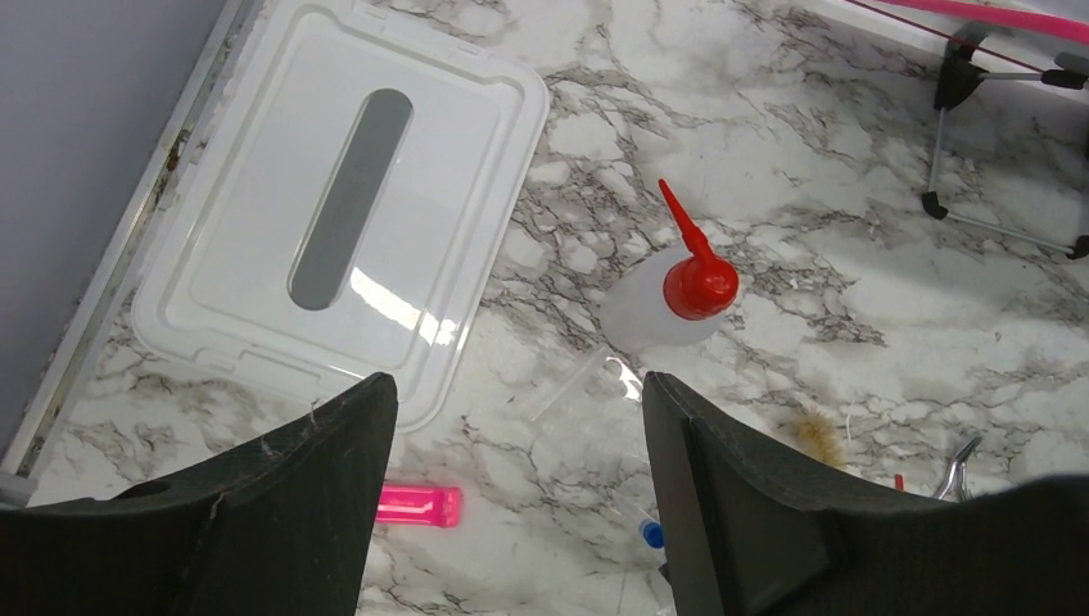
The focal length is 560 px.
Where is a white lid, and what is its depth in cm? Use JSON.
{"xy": [315, 279], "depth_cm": 37.8}
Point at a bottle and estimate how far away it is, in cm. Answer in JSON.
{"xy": [663, 307], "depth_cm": 30.9}
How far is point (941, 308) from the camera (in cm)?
45.5
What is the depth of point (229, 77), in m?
0.42
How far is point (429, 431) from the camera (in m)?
0.39
